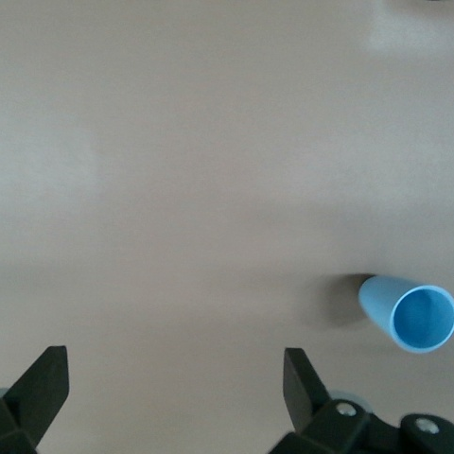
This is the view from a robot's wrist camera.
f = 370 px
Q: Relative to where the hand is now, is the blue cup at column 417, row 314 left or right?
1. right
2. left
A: 1
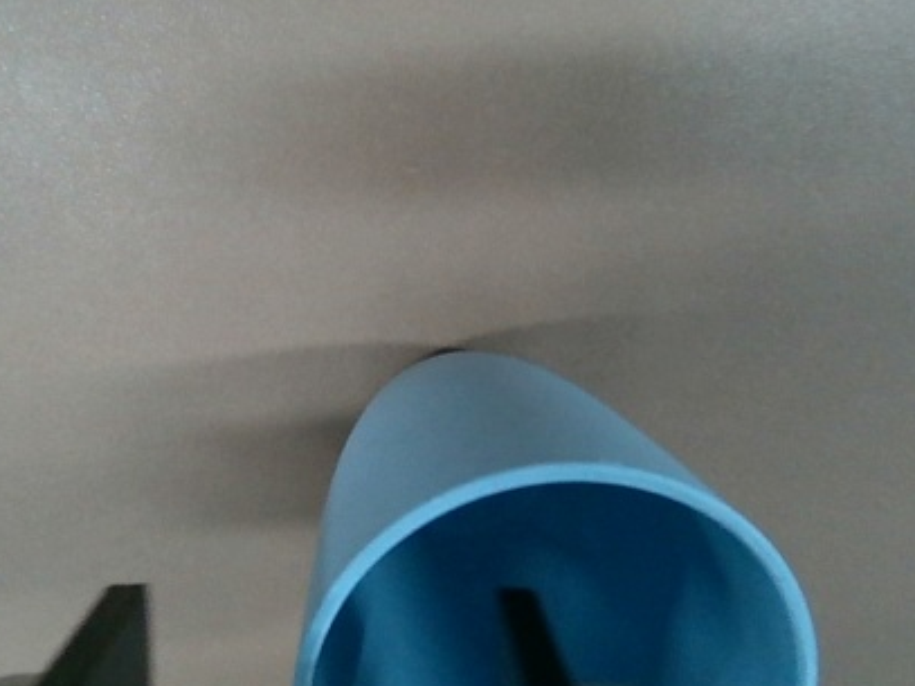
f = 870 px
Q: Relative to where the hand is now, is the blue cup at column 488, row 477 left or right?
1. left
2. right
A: 2
